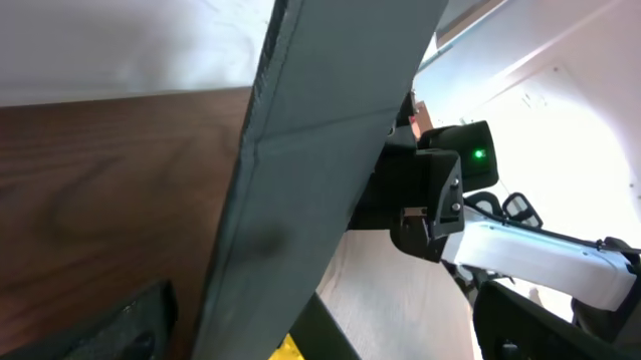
- 7.5 in: is the point at <145, 341> farther than that from the camera? (yes/no)
= no
- Which one is closer to the lens, the point at <441, 89> or the point at <383, 226>, in this image?
= point at <383, 226>
- Compare the point at <182, 284> with the point at <179, 110>: which one is closer to the camera?
= point at <182, 284>
- Distance of the point at <136, 134> relative to the point at <383, 226>, in inches?
= 10.9
- Estimate the real-world distance between the point at <441, 89> and the point at <145, 341>. I need it in inches.
= 133.4
- How far away from the viewer does the point at <89, 82> sit, in inches?
= 13.1
- Compute the depth of the point at <136, 134> in camera coordinates. I need it in inches.
= 13.8
